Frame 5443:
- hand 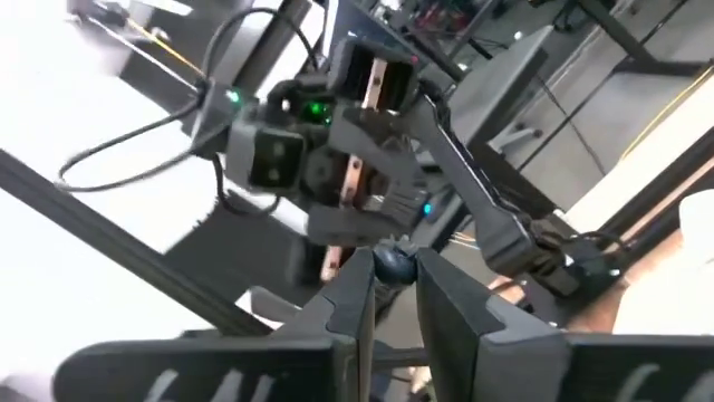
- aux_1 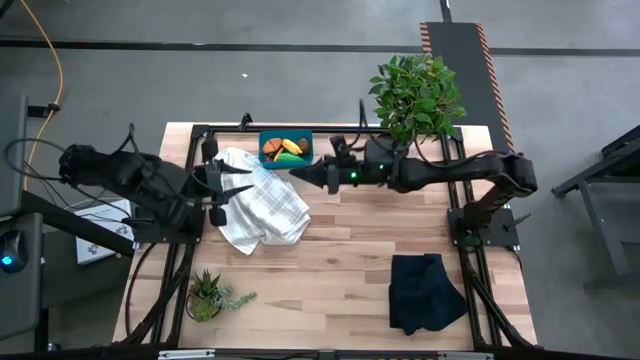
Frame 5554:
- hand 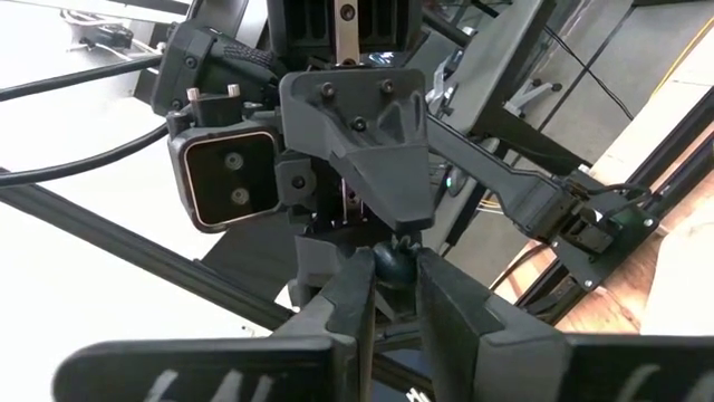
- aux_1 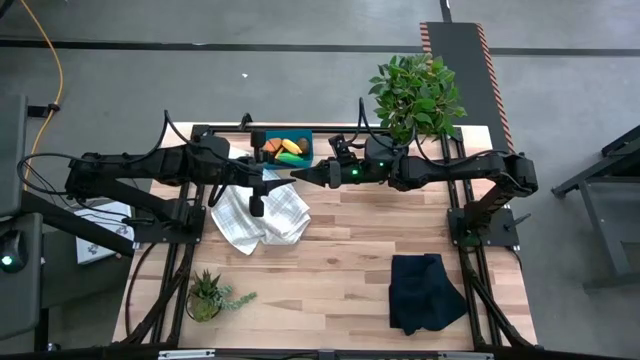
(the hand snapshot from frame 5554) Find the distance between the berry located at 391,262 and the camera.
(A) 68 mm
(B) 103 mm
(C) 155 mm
(B)
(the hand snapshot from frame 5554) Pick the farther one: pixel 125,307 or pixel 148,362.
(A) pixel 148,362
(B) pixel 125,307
(B)
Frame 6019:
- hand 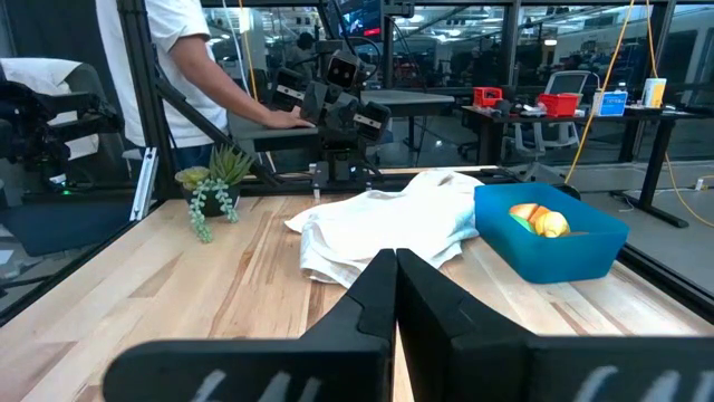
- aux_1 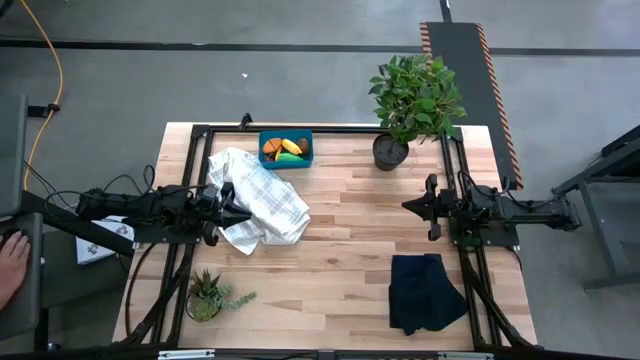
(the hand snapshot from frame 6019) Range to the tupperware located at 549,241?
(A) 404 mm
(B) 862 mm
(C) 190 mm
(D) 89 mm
(A)
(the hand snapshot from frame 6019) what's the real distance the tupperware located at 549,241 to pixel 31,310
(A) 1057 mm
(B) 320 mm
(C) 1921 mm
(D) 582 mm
(D)
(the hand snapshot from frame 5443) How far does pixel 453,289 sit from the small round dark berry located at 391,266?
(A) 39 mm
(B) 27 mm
(B)
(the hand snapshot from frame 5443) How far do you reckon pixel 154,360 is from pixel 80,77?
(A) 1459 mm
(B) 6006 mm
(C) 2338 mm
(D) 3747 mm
(D)
